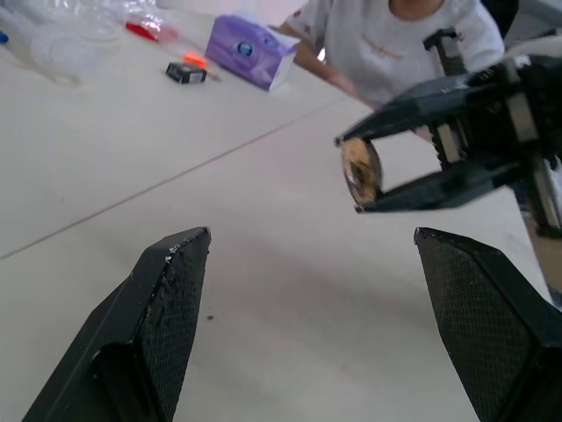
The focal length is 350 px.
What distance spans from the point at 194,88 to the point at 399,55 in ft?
1.933

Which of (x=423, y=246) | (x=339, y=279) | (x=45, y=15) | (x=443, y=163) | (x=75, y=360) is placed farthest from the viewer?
(x=45, y=15)

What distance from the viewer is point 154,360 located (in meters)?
0.063

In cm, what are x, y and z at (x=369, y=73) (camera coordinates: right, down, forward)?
(21.8, -35.0, 85.1)

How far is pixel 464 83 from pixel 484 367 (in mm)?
118

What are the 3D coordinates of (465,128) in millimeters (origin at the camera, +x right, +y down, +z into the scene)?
(90, -42, 167)

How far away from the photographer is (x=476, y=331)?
7.2cm

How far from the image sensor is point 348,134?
0.132 metres

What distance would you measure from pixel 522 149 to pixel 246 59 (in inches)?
17.49

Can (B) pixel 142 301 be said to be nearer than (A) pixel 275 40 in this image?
Yes

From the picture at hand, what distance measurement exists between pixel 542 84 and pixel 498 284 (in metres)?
0.121

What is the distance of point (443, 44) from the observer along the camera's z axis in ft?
0.502

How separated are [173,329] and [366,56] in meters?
0.901

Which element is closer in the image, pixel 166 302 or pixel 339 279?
pixel 166 302

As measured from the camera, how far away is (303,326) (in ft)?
0.709

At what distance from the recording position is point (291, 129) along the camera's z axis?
45.3 cm

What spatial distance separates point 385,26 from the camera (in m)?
0.812

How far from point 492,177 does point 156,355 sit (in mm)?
146

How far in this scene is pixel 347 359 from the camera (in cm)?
21.0

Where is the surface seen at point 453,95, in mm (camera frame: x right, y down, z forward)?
(69, -48, 138)

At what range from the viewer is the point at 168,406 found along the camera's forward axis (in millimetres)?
67

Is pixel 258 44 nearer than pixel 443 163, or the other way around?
pixel 443 163

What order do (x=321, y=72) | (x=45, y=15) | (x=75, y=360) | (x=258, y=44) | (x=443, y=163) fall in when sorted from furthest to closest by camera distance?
(x=321, y=72) > (x=258, y=44) > (x=45, y=15) > (x=443, y=163) > (x=75, y=360)
